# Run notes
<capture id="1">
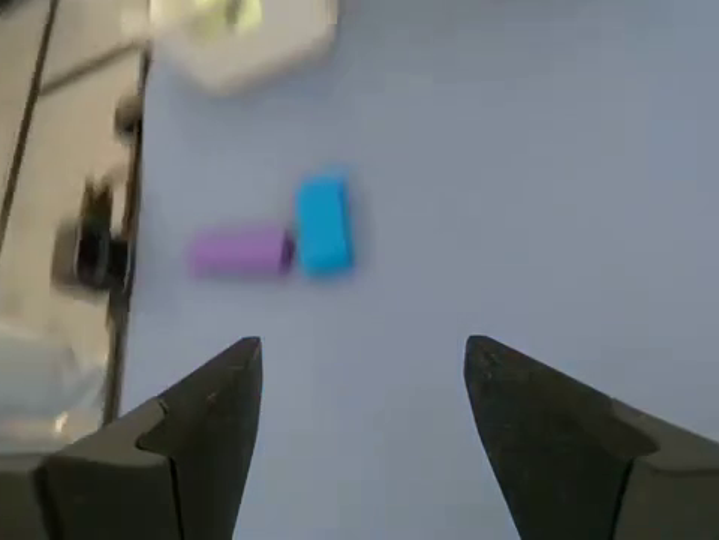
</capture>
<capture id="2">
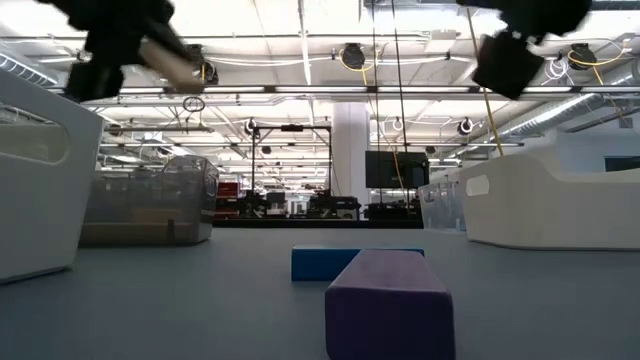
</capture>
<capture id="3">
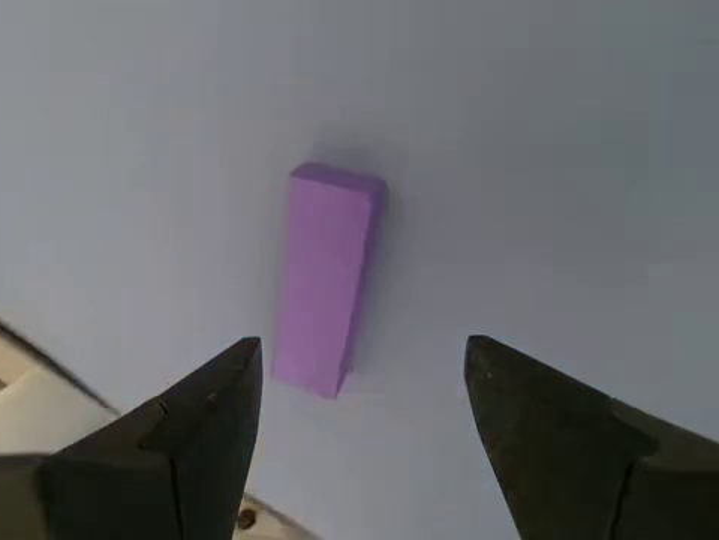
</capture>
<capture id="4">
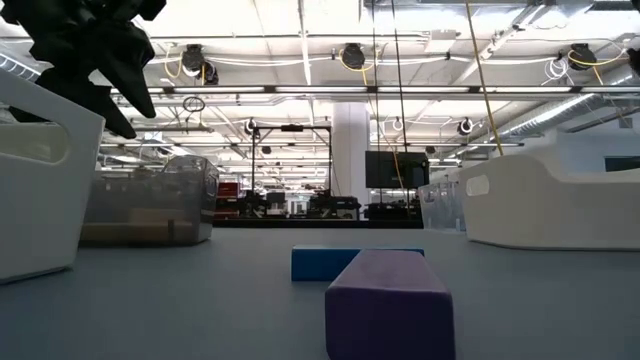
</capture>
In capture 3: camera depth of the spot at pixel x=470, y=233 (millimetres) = 142
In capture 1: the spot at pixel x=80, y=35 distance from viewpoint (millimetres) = 2253
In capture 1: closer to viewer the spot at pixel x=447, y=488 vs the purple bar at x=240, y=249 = spot at pixel x=447, y=488
